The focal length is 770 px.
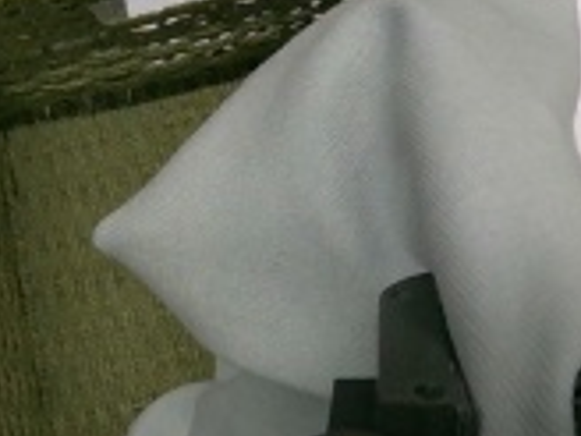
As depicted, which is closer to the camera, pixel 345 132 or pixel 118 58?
pixel 345 132

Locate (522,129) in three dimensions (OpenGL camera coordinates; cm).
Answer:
(2.9, 1.1, -9.4)

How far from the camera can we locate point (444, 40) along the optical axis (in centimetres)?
10.1

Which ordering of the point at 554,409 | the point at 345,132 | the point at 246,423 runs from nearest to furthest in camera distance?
1. the point at 554,409
2. the point at 345,132
3. the point at 246,423

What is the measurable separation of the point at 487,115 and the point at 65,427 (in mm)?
393

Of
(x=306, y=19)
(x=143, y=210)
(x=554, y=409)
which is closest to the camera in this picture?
(x=554, y=409)

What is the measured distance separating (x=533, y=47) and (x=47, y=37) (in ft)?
1.12

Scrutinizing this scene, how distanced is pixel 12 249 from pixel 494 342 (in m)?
0.41

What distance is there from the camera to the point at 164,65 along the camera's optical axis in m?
0.45

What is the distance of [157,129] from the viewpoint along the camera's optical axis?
1.537ft

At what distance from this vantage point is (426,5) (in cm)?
10.7

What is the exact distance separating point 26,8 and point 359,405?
0.36 m

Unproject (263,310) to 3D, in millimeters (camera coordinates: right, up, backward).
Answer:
(-4, -15, -128)

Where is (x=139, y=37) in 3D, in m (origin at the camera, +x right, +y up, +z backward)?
(-0.077, 0.094, -0.431)

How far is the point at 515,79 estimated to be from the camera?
10.3 cm

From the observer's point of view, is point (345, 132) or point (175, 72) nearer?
point (345, 132)

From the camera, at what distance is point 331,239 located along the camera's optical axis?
0.383ft

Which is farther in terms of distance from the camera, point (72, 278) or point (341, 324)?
point (72, 278)

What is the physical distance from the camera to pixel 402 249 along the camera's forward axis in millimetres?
108

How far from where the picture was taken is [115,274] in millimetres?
451

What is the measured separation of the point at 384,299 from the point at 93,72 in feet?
1.25

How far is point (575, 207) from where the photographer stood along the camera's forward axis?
0.298 feet
